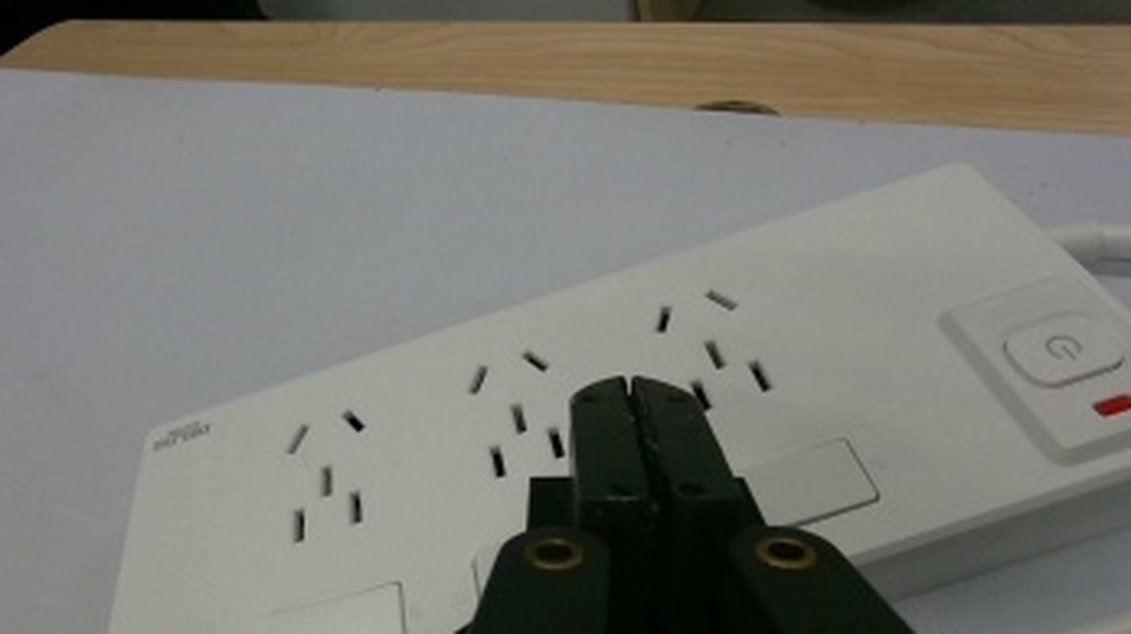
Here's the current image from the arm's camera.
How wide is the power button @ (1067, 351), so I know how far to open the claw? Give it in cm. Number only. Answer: 1.9
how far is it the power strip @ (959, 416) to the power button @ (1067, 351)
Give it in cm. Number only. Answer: 2.4
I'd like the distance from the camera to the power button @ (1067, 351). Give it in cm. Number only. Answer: 13.0
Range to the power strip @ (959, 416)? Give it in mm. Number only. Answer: 130
